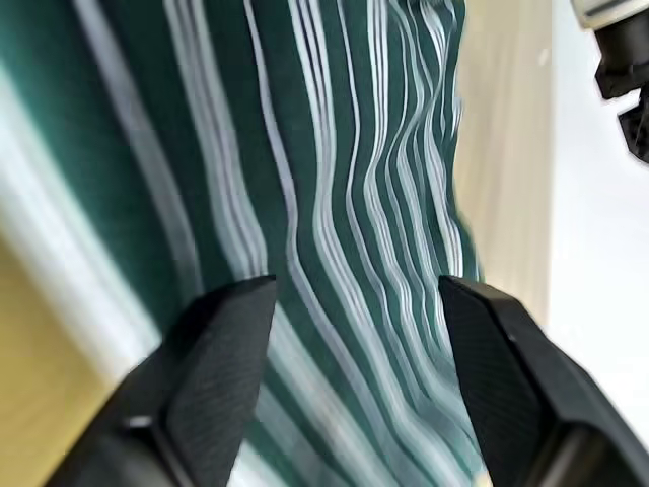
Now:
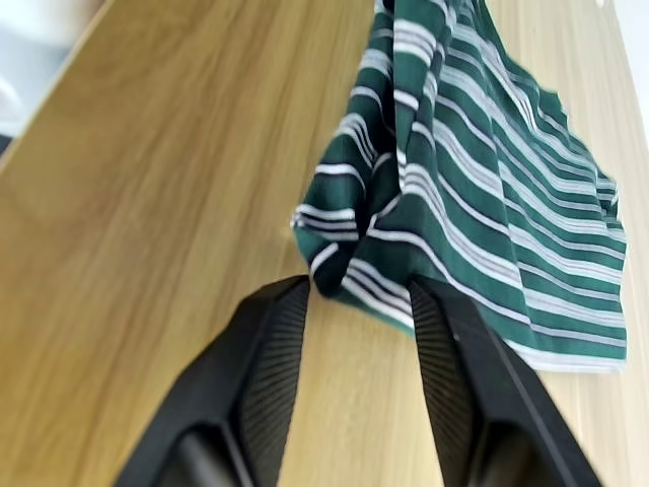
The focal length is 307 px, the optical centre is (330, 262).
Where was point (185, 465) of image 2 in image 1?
on the gripper
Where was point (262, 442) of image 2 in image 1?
on the gripper
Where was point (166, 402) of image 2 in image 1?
on the gripper
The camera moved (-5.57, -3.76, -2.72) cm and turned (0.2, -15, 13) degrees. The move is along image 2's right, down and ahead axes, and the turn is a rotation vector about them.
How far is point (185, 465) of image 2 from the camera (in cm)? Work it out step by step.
In image 1: it moves with the camera, so can't triangulate
Estimated depth ≈ 5.0 cm
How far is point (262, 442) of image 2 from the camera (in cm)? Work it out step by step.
In image 1: it moves with the camera, so can't triangulate
Estimated depth ≈ 6.4 cm
